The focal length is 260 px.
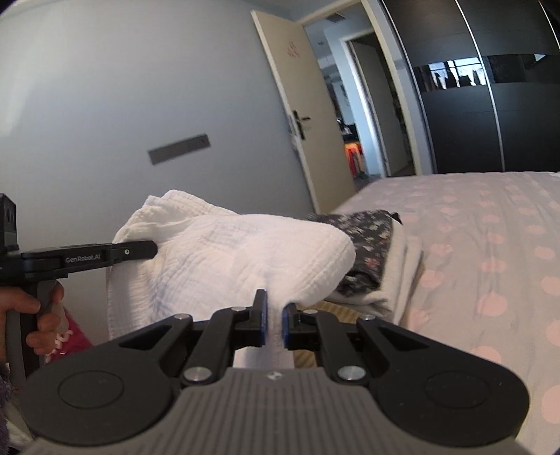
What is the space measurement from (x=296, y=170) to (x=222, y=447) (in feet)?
7.300

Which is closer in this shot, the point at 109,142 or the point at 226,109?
the point at 109,142

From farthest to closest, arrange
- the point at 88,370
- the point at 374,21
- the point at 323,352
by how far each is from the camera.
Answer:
the point at 374,21 > the point at 323,352 > the point at 88,370

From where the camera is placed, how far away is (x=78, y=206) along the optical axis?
44.25 inches

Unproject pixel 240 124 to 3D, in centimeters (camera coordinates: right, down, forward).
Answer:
(-28.0, -80.8, 177.3)

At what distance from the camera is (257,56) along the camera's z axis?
5.832 ft

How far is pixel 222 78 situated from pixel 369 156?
2.664 metres

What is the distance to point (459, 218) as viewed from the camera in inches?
30.27

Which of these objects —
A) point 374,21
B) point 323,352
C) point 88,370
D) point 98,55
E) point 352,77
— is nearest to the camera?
point 88,370

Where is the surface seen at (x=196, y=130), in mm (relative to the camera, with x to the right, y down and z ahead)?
(-540, -690, 1568)

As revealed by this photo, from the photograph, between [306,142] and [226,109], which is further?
[306,142]

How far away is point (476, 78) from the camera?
1431 mm

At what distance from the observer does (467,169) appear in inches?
74.54

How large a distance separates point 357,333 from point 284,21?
279.3 cm

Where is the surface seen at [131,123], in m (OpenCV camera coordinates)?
(-0.875, -0.668, 1.278)

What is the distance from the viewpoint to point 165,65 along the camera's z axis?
1332 millimetres

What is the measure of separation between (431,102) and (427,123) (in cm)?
20.5

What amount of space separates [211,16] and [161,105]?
913mm

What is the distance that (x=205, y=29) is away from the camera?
1450 mm

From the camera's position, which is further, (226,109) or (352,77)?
(352,77)

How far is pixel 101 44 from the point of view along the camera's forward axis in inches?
39.74

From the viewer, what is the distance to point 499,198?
789mm

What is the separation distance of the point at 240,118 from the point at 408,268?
5.421 feet
